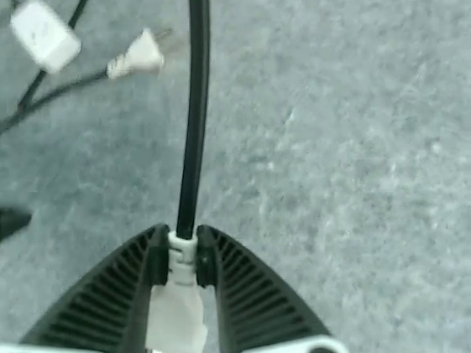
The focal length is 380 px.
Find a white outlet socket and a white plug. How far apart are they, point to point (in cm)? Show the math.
White outlet socket: pixel (44, 35), depth ≈ 25.7 cm
White plug: pixel (143, 56), depth ≈ 25.4 cm
Offset across the image ≈ 6.9 cm
Depth offset = 25.7 − 25.4 = 0.3 cm
Total distance = √(offset across the image² + depth offset²) = √(6.9² + 0.3²) = 6.9 cm
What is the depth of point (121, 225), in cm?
24.0
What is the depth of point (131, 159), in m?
0.248
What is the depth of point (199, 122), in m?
0.112
